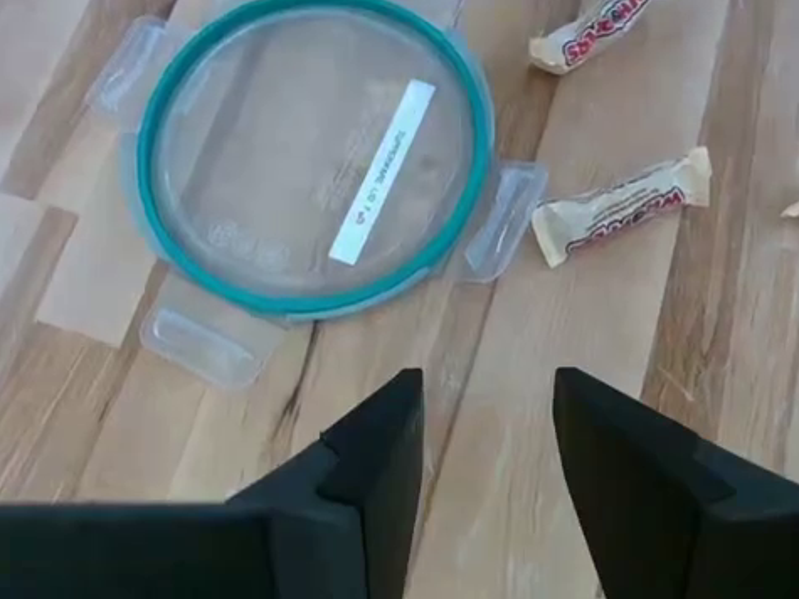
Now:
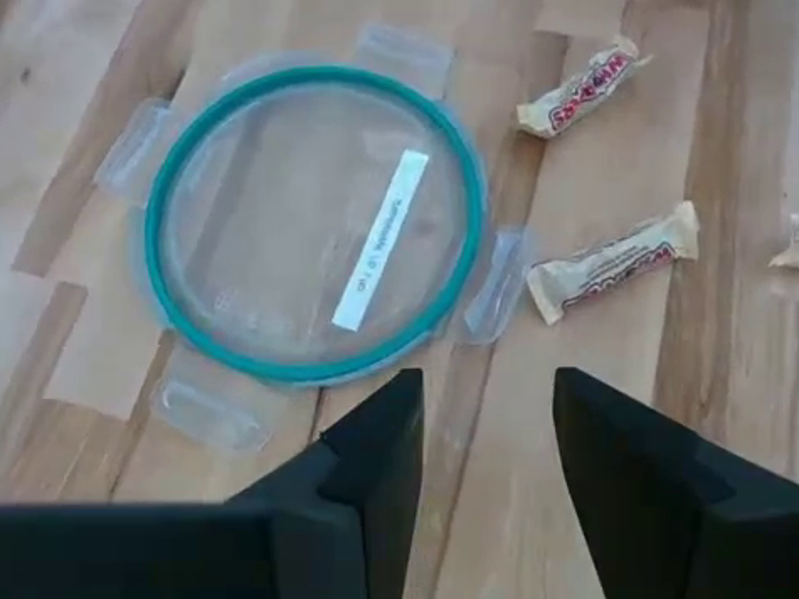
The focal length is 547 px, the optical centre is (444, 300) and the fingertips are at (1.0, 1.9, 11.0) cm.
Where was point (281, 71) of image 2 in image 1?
out of view
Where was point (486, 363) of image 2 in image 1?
[486, 302]
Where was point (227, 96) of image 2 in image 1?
[226, 15]
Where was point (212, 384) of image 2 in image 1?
[205, 315]
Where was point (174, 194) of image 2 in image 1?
[168, 117]
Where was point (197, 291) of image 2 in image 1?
[191, 220]
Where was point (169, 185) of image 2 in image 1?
[163, 108]
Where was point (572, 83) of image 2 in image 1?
[589, 16]
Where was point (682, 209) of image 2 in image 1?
[695, 154]
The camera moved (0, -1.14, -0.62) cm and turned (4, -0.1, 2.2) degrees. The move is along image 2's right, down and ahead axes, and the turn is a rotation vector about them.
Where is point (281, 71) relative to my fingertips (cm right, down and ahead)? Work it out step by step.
In image 1: out of view, so can't triangulate
Depth ≈ 29.1 cm
Right of the camera ≈ -8.8 cm
Down from the camera ≈ -12.3 cm
Offset = (right, down, depth) - fingertips = (-8.8, -12.3, 29.1) - (1.0, 1.9, 11.0) = (-9.8, -14.2, 18.1) cm
Between the fingers? no
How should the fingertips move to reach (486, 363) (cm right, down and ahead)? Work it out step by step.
In image 1: (486, 302)
Lens distortion: small
Corrected for the turn = (486, 302) rotated by (-4, 0.1, -2.2) degrees = (488, 339)
Shift in y = 339 - 363 = -24 px
Pixels from centre = 339 - 300 = 39 px
Depth = (focal length × move down - pixels from centre × move ahead) / shift = (547 × (-1.14) - 39 × (-0.62)) / (-24) = (-623.58 - (-24.18)) / (-24) = -599.4 / (-24) = 25.0 cm
Right of the camera = (x - centre x) × depth / focal length = (486 - 444) × 25.0 / 547 = 1.9 cm
Down from the camera = (y - centre y) × depth / focal length = (363 - 300) × 25.0 / 547 = 2.9 cm
Offset = (right, down, depth) - fingertips = (1.9, 2.9, 25.0) - (1.0, 1.9, 11.0) = (0.9, 1.0, 14.0) cm
Between the fingers? no
